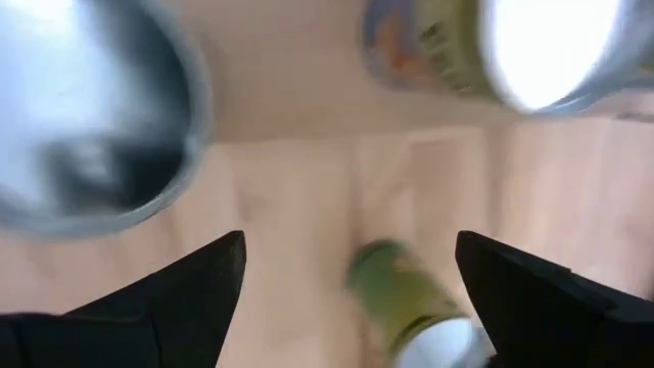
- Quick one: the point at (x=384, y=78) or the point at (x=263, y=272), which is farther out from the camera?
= point at (x=263, y=272)
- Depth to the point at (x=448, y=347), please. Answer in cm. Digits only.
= 21.3
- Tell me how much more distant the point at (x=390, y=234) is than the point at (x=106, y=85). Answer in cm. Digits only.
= 11.4
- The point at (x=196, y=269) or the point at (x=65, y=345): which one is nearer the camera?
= point at (x=65, y=345)
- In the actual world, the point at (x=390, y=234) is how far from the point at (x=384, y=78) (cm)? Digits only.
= 14.1
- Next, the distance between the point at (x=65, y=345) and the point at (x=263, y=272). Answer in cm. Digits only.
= 23.1
